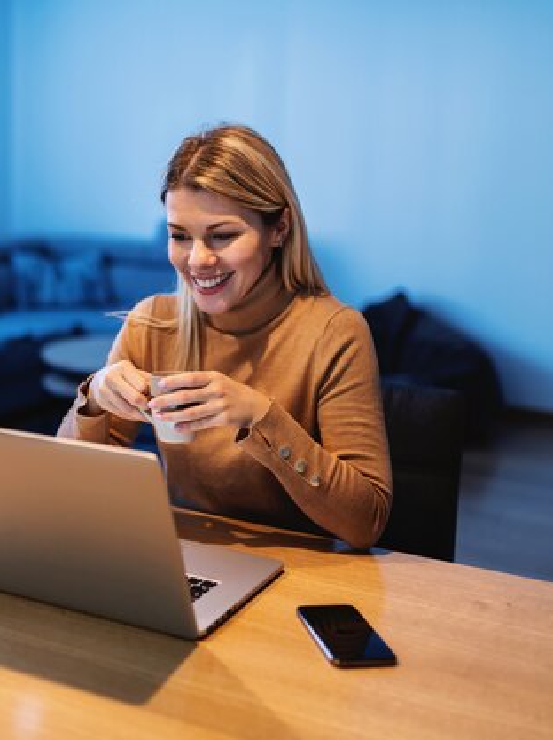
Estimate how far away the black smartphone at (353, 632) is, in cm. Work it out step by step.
Edge pixels: (297, 607), (397, 664)
True size across the view: about 11.6 cm
Size in pixels = sqrt((397 - 297)^2 + (664 - 607)^2) = 115 px
Focal length: about 1020 px
Distance = focal length * true size / size in pixels = 1020 * 11.6 / 115 = 102.9 cm
